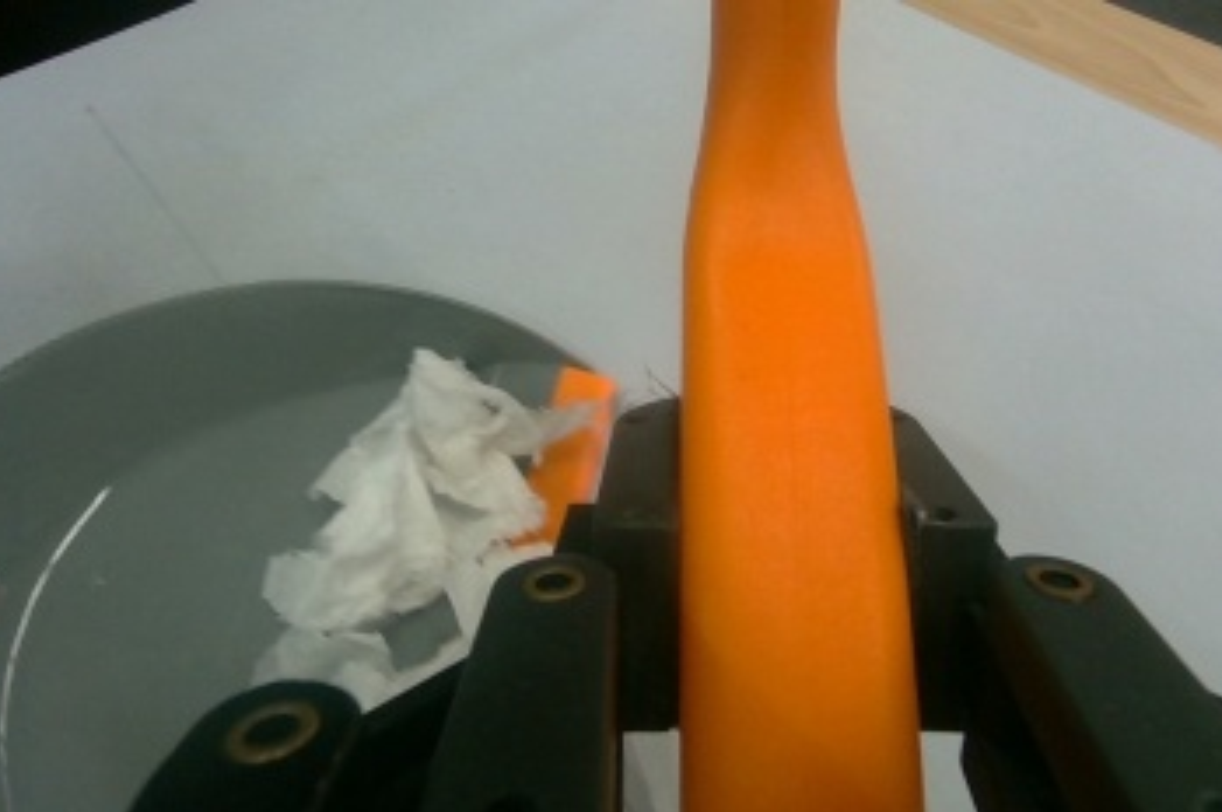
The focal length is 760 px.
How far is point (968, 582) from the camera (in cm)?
7.7
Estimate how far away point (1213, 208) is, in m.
0.26
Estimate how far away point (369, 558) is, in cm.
19.3
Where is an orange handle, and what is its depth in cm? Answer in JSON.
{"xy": [800, 659], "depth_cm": 7.2}
